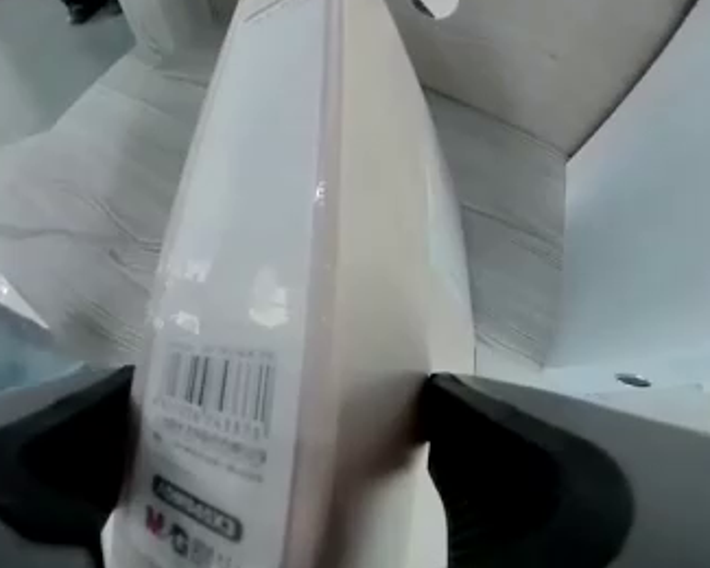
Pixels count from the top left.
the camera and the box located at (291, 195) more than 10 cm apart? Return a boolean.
False
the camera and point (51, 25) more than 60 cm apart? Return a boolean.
True
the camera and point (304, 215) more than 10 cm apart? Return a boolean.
False
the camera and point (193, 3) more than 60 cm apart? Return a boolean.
False
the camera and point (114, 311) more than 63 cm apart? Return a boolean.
False
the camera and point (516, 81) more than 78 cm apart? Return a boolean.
False
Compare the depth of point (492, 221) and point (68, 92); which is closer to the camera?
Point (492, 221)
